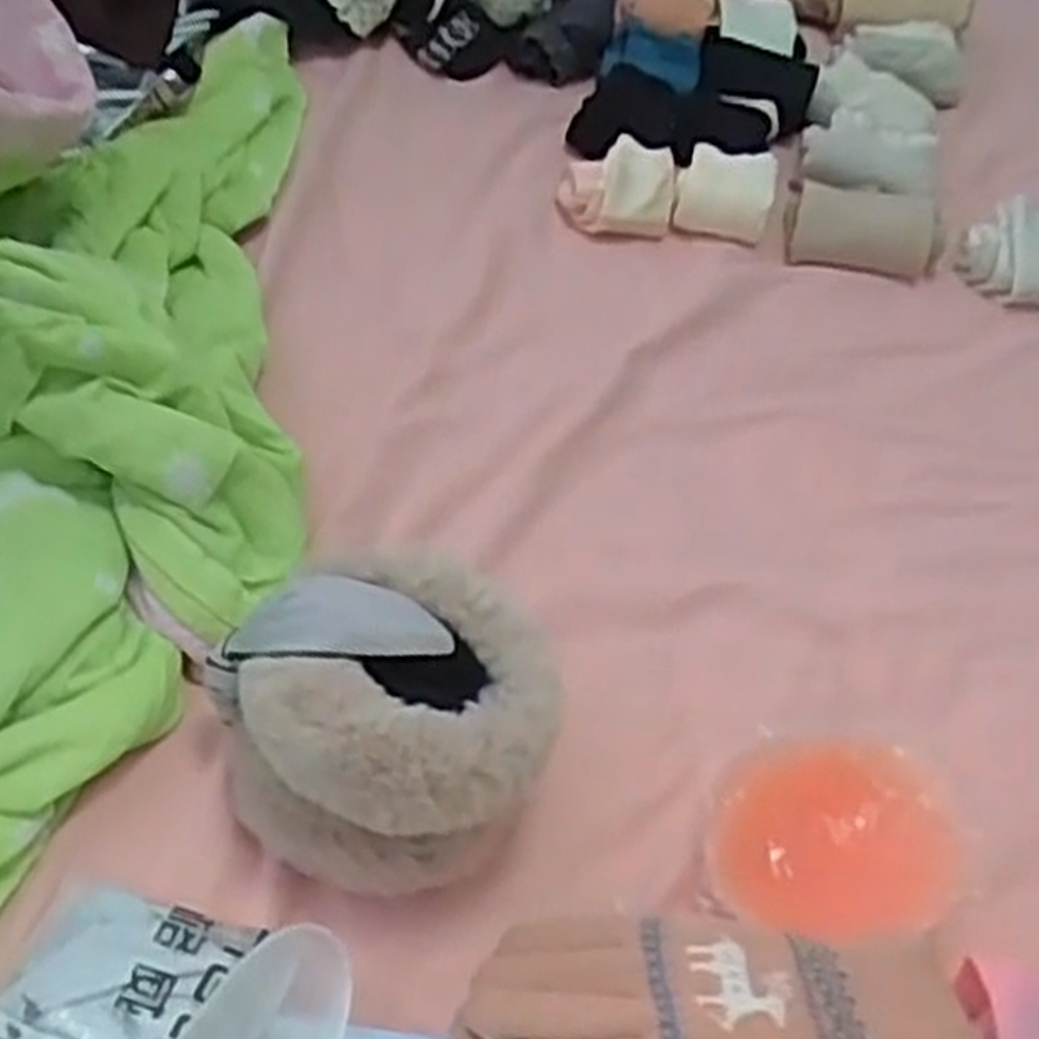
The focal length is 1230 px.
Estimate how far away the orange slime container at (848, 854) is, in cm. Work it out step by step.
Endpoints: (706, 841), (958, 841)
Physical size ~ 12.0 cm
Size in the image = 958 - 706 = 252 px
Depth = focal length * physical size / size in the image = 1230 * 12.0 / 252 = 58.6 cm
